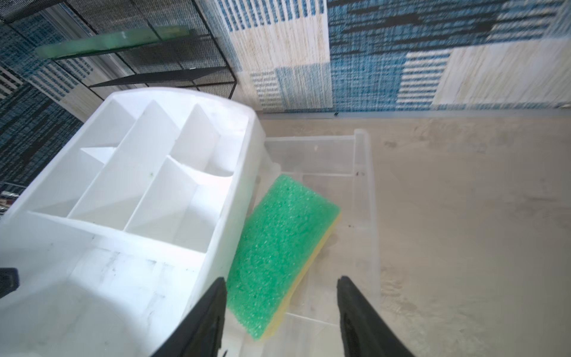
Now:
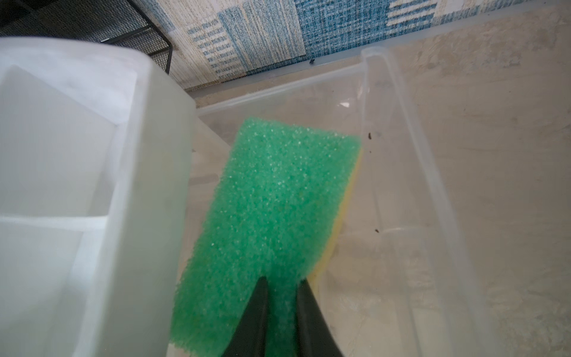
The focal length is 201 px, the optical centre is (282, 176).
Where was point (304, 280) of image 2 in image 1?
moved
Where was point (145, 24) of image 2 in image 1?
[224, 65]
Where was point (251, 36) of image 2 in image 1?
[295, 87]
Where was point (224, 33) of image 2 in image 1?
[276, 81]
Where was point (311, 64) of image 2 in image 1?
[335, 116]
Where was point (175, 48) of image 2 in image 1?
[238, 83]
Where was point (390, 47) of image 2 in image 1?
[396, 118]
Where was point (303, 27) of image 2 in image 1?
[334, 89]
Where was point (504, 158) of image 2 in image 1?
[461, 215]
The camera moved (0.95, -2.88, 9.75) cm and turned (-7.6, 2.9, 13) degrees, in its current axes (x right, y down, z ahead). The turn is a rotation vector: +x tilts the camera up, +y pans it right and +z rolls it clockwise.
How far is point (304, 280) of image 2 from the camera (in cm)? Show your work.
In image 1: it moved, so can't triangulate
Depth: about 9.1 cm
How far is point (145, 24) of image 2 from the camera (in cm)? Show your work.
In image 1: (224, 65)
Lens distortion: small, but non-square pixels can throw off triangulation
Depth: about 34.8 cm
